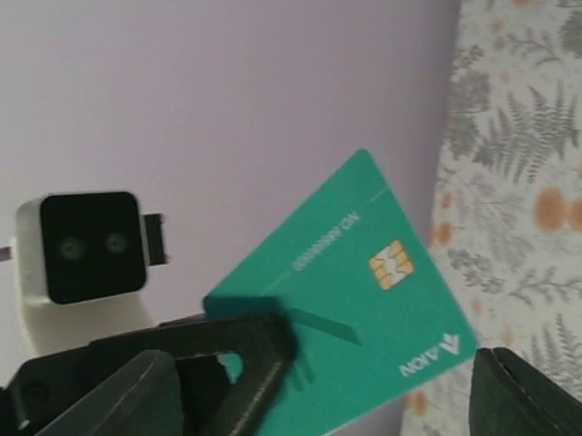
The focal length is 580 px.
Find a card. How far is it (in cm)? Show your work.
Pixel: (342, 298)
Endpoints: (278, 228), (374, 408)
Size in pixels = √((374 − 278)² + (408 − 228)²) = 204 px
Physical size ≈ 5.1 cm
Distance from the camera = focal length × physical size / size in pixels = 580 × 5.1 / 204 = 14.5 cm
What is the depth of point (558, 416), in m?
0.068
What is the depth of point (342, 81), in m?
0.711
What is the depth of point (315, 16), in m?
0.697
